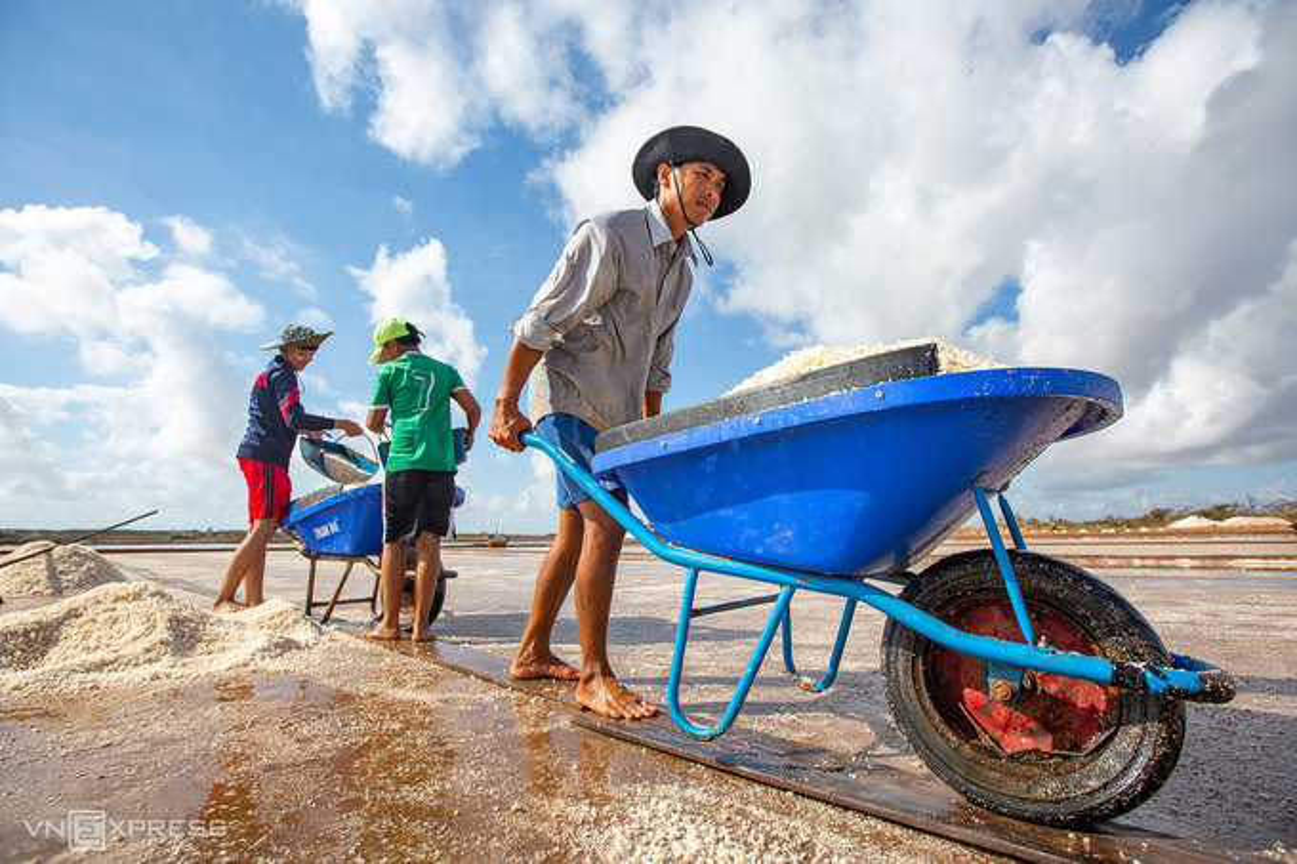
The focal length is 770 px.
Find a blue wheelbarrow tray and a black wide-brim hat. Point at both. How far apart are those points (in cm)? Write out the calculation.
Blue wheelbarrow tray: at (853, 464), depth ≈ 145.0 cm
Black wide-brim hat: at (695, 151), depth ≈ 227.8 cm
Gap in the image plane ≈ 92.4 cm
Depth gap = 227.8 − 145.0 = 82.8 cm
Straight-line distance = √(gap in the image plane² + depth gap²) = √(92.4² + 82.8²) = 124.1 cm
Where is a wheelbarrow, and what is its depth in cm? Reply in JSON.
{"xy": [958, 620], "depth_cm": 150.8}
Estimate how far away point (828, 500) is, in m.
1.505
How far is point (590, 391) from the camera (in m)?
2.295
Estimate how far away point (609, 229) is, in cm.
222.6
